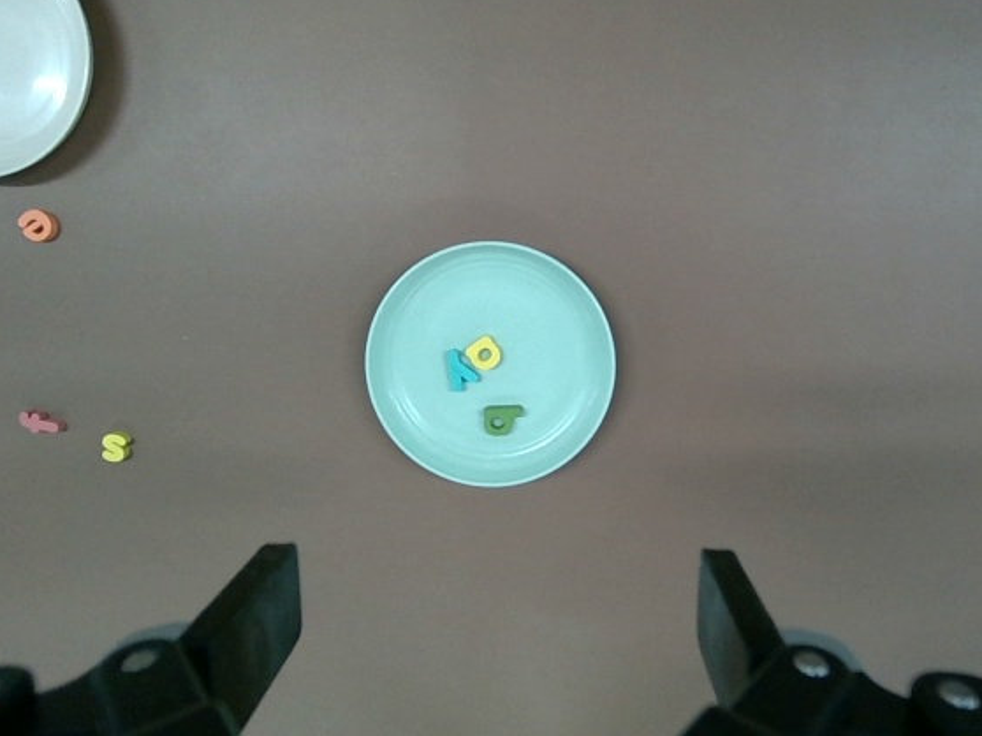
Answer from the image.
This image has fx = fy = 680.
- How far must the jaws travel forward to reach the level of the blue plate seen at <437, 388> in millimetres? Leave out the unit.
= 398
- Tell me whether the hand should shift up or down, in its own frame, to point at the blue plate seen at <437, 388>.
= down
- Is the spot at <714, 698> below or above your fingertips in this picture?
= below
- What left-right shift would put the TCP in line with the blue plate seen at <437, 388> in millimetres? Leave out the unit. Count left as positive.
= +79
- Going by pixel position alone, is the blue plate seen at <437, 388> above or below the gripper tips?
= above
